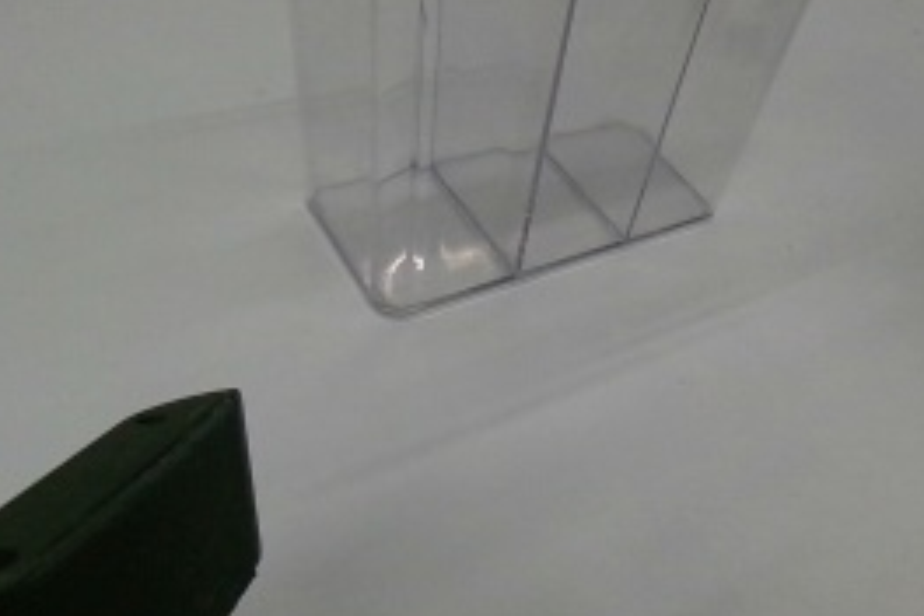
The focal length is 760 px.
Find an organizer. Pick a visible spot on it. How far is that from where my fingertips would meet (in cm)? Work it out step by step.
Where the fingertips would meet: at (631, 426), depth ≈ 11.2 cm
Organizer: at (530, 120), depth ≈ 18.3 cm
Ahead = object depth - fingertip depth = 18.3 - 11.2 = 7.1 cm
Right of the fingertips ≈ -1.8 cm
Down from the fingertips ≈ -7.3 cm
Total distance = √(ahead² + right² + down²) = √(7.1² + (-1.8)² + (-7.3)²) = 10.3 cm
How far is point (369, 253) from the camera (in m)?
0.200
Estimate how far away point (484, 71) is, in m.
0.165
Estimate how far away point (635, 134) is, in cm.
20.9
